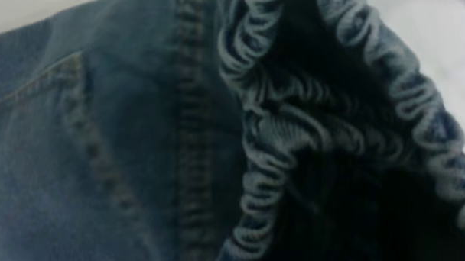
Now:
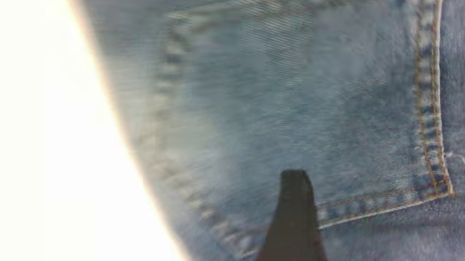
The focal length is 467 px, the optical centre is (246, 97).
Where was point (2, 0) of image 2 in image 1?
out of view
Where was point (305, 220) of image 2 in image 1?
on the gripper
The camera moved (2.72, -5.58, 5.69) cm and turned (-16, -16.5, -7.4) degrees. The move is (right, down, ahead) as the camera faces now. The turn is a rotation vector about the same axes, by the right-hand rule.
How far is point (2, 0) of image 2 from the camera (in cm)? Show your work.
Match in image 1: out of view, so can't triangulate
Depth by eye: about 20.5 cm
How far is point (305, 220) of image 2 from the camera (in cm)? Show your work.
Match in image 1: it moves with the camera, so can't triangulate
Depth by eye: about 9.9 cm
